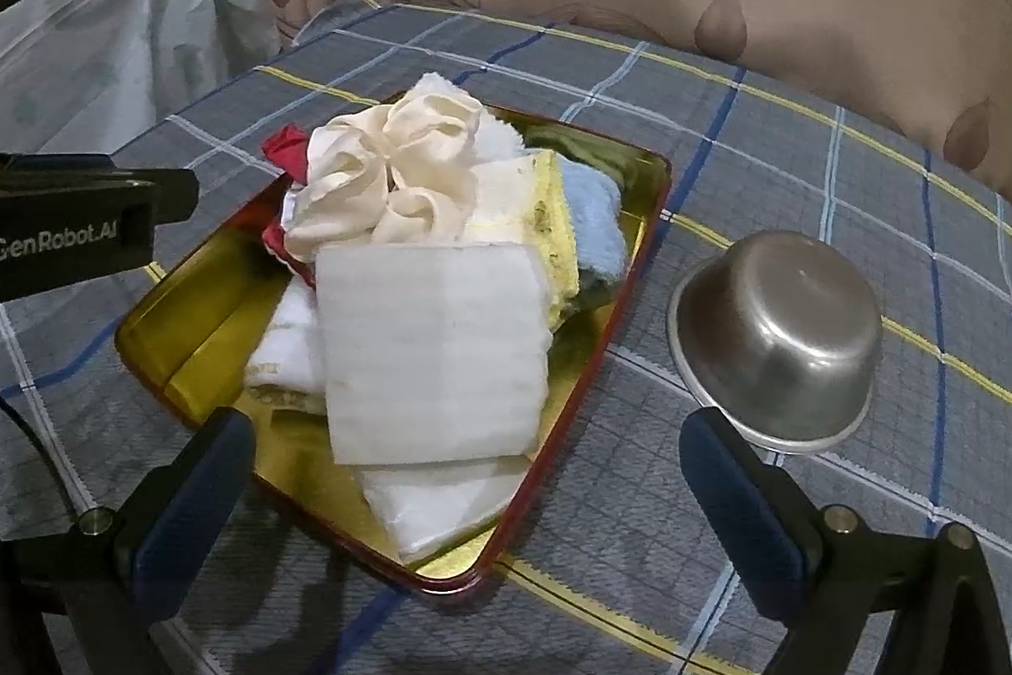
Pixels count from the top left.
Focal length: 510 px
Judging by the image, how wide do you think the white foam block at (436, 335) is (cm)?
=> 7.0 cm
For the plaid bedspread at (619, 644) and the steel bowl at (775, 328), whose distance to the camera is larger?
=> the steel bowl
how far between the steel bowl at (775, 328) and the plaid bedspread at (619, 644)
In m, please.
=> 0.142 m
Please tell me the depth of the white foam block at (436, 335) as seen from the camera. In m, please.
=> 0.155 m
